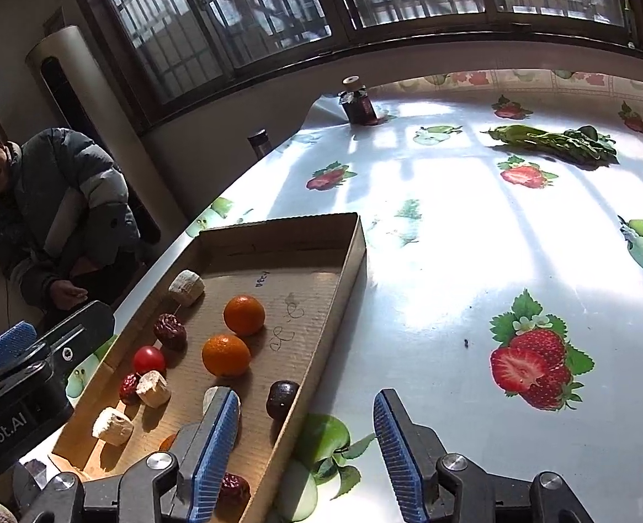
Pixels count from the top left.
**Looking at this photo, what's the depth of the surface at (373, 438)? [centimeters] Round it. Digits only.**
18

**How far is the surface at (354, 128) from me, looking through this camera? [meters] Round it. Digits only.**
0.63

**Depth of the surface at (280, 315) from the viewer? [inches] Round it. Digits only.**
11

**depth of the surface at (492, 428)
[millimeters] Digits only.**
158

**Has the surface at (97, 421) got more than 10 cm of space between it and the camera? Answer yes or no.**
yes

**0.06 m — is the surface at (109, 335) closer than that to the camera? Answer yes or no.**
no

